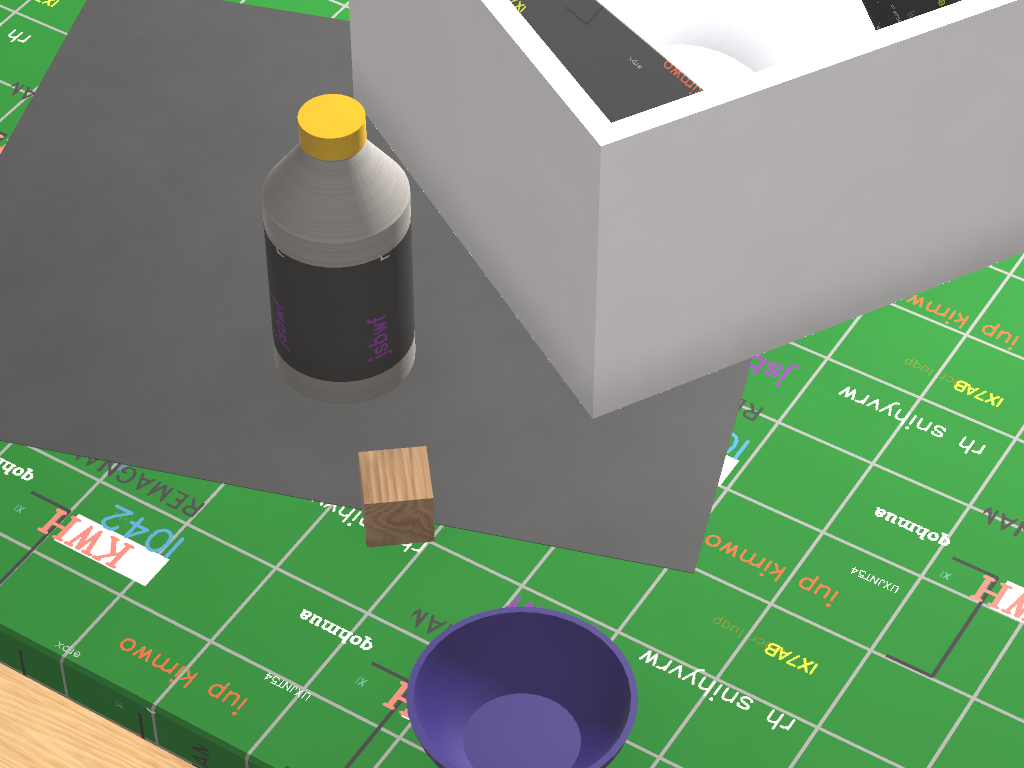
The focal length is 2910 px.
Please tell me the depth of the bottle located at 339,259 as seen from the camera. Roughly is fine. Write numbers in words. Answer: Four feet.
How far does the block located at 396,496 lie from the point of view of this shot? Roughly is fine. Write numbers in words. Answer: Four feet.
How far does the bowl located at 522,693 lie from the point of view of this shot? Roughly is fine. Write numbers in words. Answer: Four feet.
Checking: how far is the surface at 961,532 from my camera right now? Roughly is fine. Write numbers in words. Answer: Four feet.
